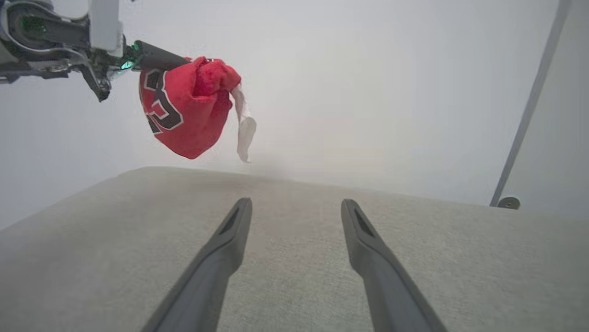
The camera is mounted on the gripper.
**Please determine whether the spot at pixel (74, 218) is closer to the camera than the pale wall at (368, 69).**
Yes.

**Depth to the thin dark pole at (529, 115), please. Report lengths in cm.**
Close to 42.1 cm.

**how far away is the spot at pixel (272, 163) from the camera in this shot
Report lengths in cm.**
Roughly 67.8 cm from the viewpoint.

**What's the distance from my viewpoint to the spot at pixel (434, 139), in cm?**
Estimated at 50.0 cm.

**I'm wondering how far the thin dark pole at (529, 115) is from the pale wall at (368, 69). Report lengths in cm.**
I get 32.8 cm.

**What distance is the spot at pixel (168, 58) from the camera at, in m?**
It's about 0.283 m away.

